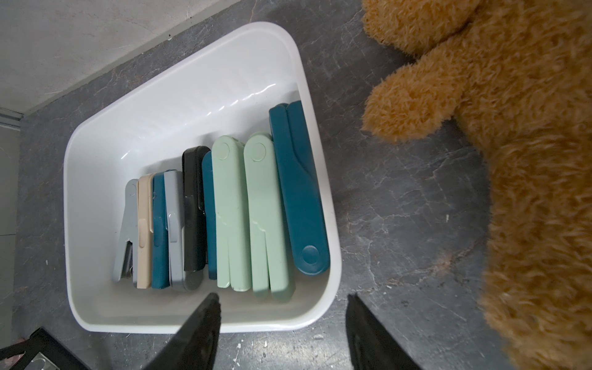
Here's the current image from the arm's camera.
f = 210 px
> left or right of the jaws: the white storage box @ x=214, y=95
left
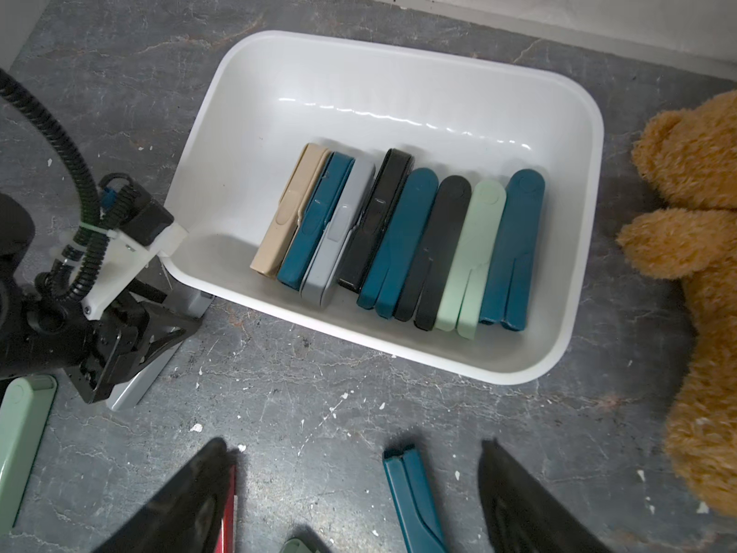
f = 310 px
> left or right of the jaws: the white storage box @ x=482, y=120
right
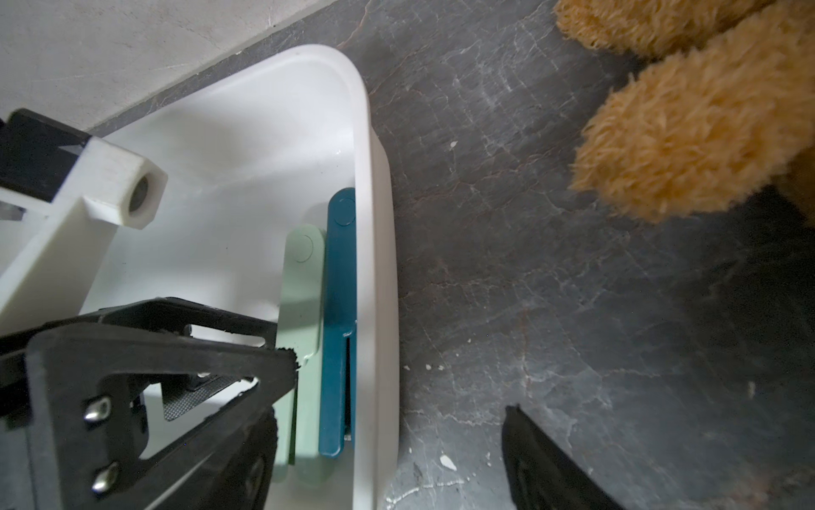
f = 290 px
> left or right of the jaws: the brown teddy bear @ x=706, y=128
right
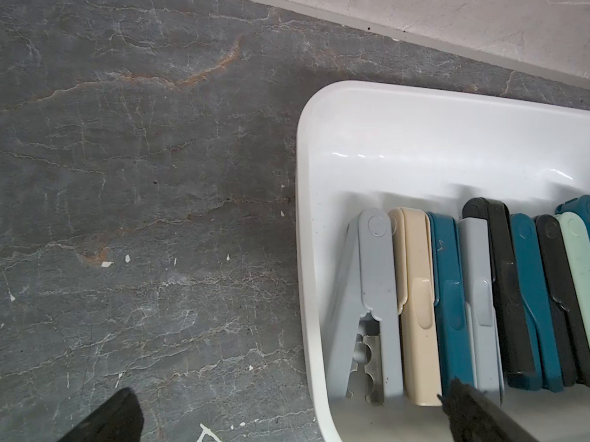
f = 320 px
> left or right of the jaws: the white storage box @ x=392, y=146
right
